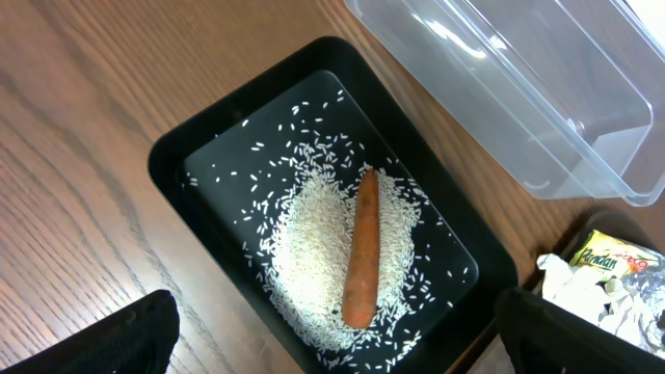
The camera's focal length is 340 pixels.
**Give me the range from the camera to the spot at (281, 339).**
256 mm.

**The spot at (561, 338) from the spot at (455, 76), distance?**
257 mm.

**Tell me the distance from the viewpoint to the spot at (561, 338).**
66 mm.

